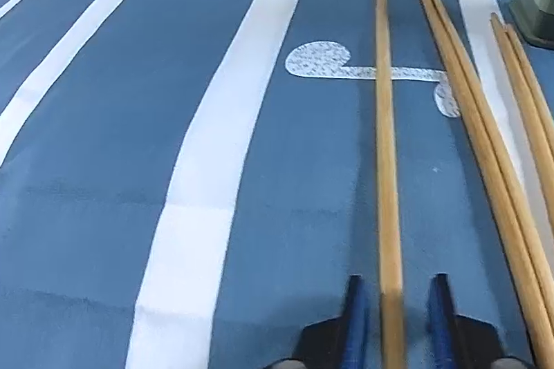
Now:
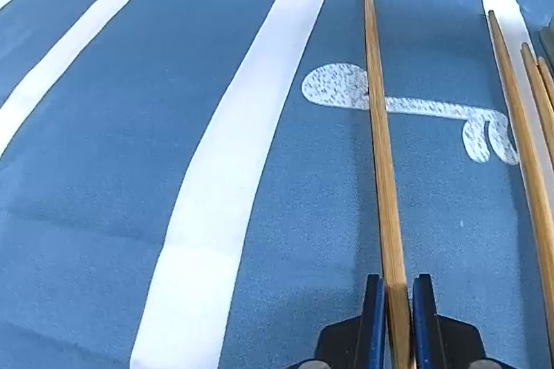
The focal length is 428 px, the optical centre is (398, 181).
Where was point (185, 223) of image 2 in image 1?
[184, 186]
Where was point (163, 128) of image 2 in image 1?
[160, 108]
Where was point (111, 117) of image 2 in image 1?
[111, 103]
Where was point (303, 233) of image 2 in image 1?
[290, 186]
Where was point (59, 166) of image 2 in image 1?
[66, 149]
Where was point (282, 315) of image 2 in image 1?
[273, 257]
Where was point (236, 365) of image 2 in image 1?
[233, 305]
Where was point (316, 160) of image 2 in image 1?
[300, 124]
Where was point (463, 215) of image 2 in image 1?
[437, 163]
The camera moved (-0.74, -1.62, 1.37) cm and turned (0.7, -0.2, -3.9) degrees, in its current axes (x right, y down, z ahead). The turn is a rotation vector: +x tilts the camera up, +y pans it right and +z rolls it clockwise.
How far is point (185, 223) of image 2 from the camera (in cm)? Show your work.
Match in image 1: (184, 186)
Lens distortion: too large to triangulate
Estimated depth ~ 13.2 cm
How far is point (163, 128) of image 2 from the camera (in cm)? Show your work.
Match in image 1: (160, 108)
Lens distortion: too large to triangulate
Estimated depth ~ 15.7 cm
